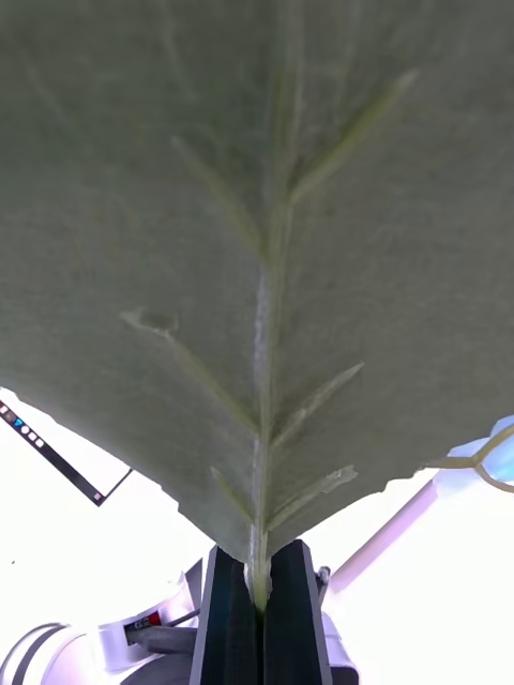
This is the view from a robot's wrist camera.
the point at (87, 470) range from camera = 183.7 cm.
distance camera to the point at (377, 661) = 40.1 cm.
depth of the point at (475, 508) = 44.6 cm.
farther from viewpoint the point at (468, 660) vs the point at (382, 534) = The point at (382, 534).
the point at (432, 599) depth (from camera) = 40.7 cm.
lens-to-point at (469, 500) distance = 46.0 cm.
